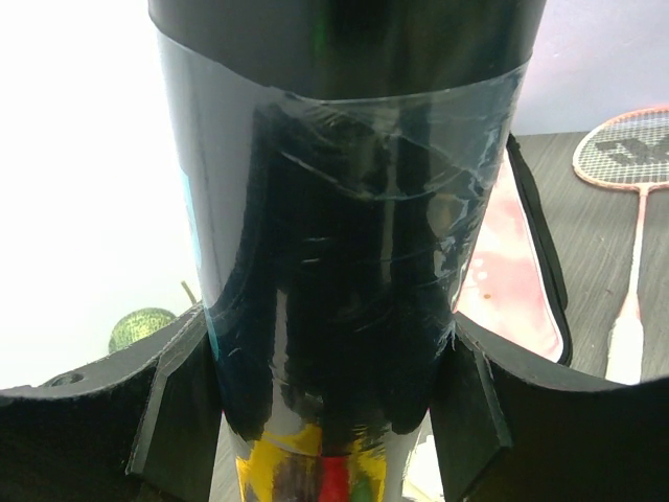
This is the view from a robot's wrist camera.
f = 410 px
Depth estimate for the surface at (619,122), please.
70.4 cm
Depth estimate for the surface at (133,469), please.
7.0 cm
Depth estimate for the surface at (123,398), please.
6.7 cm
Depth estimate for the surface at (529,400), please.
6.4 cm
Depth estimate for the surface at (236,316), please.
8.7 cm
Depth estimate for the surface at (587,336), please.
42.7 cm
